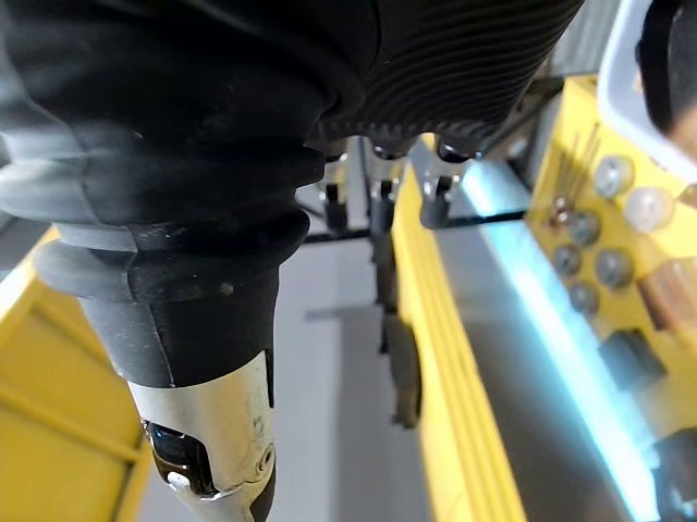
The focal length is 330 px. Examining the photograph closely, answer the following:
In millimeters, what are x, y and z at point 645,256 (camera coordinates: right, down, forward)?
(576, -36, 627)

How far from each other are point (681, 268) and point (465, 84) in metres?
0.733

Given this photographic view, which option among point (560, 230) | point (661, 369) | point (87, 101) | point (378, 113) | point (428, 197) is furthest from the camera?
point (560, 230)

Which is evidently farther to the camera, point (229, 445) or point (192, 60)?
point (229, 445)

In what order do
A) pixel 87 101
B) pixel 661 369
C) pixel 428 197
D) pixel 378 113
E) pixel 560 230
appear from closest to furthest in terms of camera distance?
pixel 87 101
pixel 378 113
pixel 428 197
pixel 661 369
pixel 560 230

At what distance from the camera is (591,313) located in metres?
0.770

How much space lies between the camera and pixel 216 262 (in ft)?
0.203

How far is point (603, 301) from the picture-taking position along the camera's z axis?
73.4 cm

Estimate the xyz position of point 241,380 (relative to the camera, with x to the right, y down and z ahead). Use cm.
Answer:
(-2.7, 2.8, 8.9)

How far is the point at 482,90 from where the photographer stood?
0.264 feet

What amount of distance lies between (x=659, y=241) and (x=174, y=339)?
813 millimetres

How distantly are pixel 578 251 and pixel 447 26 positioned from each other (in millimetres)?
922

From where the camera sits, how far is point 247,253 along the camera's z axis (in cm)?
6.5

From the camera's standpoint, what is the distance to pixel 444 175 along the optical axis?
0.152m

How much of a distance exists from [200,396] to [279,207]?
5.4 cm

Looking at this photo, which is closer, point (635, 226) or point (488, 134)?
point (488, 134)

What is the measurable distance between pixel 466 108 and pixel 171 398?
0.346 feet

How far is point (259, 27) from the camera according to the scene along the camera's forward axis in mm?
45

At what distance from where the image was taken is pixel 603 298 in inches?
28.88

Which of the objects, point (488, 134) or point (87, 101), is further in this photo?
point (488, 134)

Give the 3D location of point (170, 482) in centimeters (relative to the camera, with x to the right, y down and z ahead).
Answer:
(-5.3, 6.4, 10.1)

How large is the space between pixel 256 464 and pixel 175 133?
3.95 inches

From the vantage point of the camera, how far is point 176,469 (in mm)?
97
